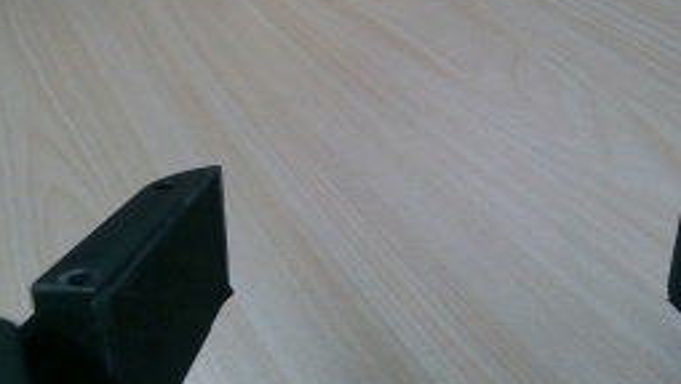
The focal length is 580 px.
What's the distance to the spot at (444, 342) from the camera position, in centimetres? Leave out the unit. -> 16.5
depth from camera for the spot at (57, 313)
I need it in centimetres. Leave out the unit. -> 6.6
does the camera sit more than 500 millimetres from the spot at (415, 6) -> No
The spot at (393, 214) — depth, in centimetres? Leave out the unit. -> 19.7
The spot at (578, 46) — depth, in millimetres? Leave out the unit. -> 232
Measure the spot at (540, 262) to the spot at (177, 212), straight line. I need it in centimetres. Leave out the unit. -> 12.4
